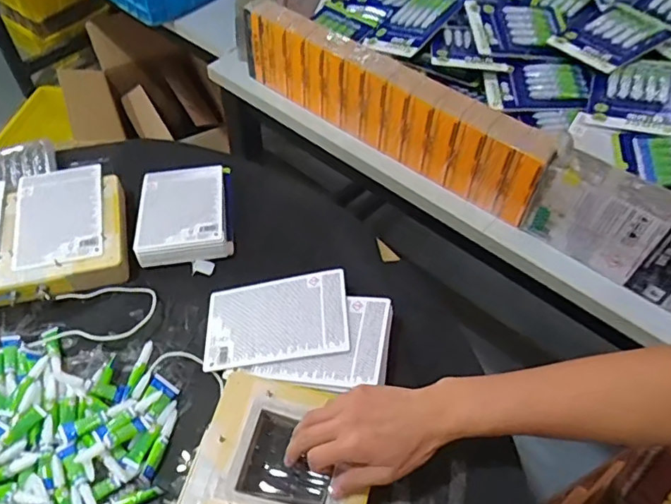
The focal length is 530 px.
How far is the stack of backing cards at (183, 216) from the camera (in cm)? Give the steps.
Edge pixels: (183, 169), (183, 263)
True size: about 13.0 cm
Apparent size = 263 - 169 = 94 px
Distance from the camera = focal length * true size / apparent size = 530 * 13.0 / 94 = 73.3 cm
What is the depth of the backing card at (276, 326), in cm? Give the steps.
Edge pixels: (206, 330), (347, 309)
True size: about 16.8 cm
Apparent size = sqrt((347 - 206)^2 + (330 - 309)^2) = 143 px
Distance from the camera = focal length * true size / apparent size = 530 * 16.8 / 143 = 62.3 cm
